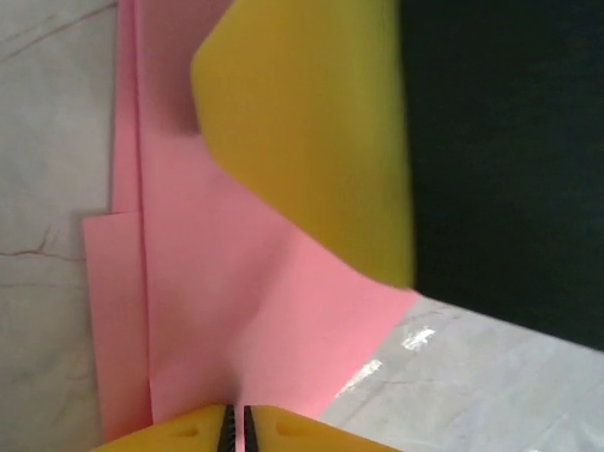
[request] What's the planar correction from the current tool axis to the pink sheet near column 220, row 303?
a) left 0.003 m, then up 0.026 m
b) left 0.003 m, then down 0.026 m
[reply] a)
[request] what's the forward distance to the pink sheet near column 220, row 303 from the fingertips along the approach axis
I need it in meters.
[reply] 0.006 m
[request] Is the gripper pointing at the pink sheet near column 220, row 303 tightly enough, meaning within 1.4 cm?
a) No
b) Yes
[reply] a)
